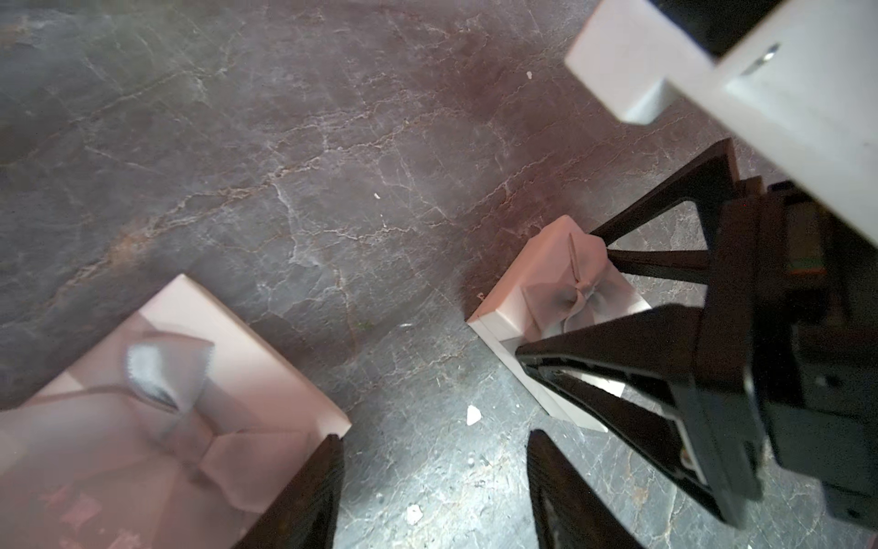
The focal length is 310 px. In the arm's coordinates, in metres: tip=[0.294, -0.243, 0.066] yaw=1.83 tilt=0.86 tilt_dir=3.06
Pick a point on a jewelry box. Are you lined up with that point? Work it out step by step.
Jewelry box: at (546, 252)
Spot straight below the gripper: (393, 426)
Gap right in the picture ≈ 0.066 m
Gap up in the picture ≈ 0.076 m
Picture right, in the arm's axes = (cos(yaw), sin(yaw)) = (cos(1.83), sin(1.83)) = (-0.256, 0.967)
Picture up, in the arm's axes = (-sin(yaw), cos(yaw)) = (-0.967, -0.256)
Move = gap right * picture right + gap up * picture up = 0.066 * (-0.256, 0.967) + 0.076 * (-0.967, -0.256) = (-0.090, 0.044) m
Goal = tip + move = (0.294, -0.243) + (-0.090, 0.044) = (0.204, -0.199) m
Distance to move = sqrt((-0.090)^2 + 0.044^2) = 0.100 m
Lined up (within 0.02 m)? 0.100 >= 0.02, so no
